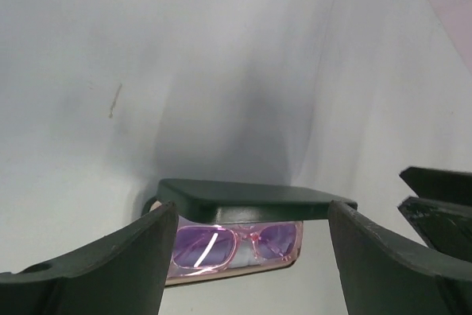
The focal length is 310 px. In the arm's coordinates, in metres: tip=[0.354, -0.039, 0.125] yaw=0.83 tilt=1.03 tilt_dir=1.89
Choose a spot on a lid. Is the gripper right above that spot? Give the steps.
Lid: at (209, 202)
Where the gripper would land: (206, 193)
Offset right in the picture ≈ -0.002 m
Offset up in the picture ≈ -0.003 m
Picture right, in the arm's axes = (cos(yaw), sin(yaw)) = (cos(0.83), sin(0.83)) = (0.675, 0.738)
Picture up, in the arm's axes = (-sin(yaw), cos(yaw)) = (-0.738, 0.675)
Move = offset right × picture right + offset up × picture up = -0.002 × (0.675, 0.738) + (-0.003) × (-0.738, 0.675) = (0.001, -0.004) m
Target = tip + move = (0.354, -0.039) + (0.001, -0.004) = (0.355, -0.043) m
Distance to move = √(0.001² + (-0.004)²) = 0.004 m
Lined up (within 0.02 m)? 0.004 < 0.02, so yes
